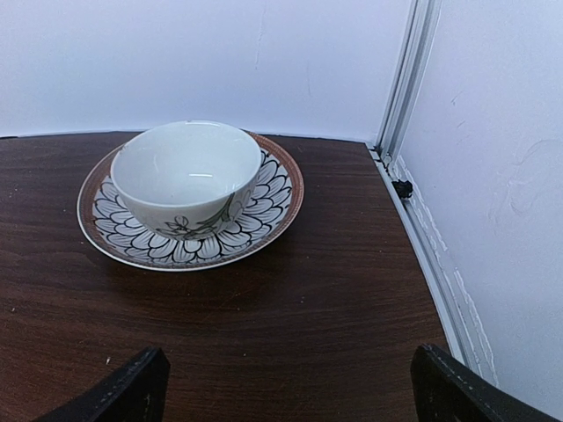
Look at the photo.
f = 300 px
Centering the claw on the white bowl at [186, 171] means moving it 9.0 centimeters to the left and 1.5 centimeters up.
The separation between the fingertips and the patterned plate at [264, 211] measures 18.0 centimeters.
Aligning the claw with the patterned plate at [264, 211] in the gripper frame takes 2.1 centimeters to the left and 2.0 centimeters down.
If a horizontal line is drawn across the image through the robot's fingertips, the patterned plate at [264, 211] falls above it.
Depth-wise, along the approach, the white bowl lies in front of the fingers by 18.4 centimeters.
